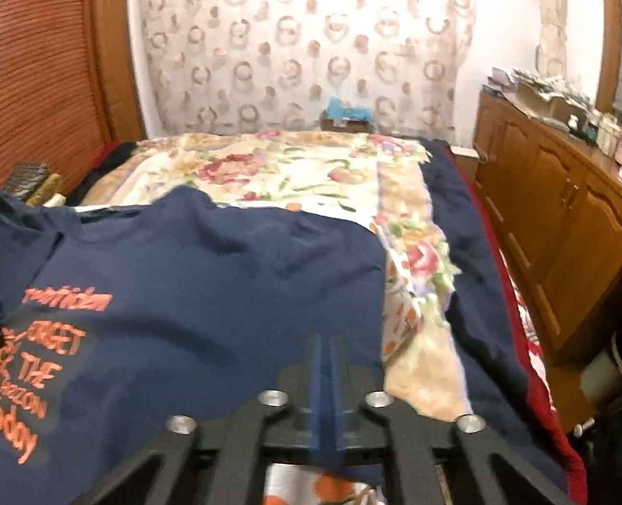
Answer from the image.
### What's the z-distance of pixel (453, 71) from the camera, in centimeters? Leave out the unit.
151.3

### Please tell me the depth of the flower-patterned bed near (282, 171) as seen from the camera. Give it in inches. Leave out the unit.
41.4

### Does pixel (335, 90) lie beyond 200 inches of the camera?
Nope.

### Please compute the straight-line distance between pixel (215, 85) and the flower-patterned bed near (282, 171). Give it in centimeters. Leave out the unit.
132.9

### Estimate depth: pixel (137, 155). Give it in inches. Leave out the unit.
46.4

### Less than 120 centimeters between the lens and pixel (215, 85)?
Nope.

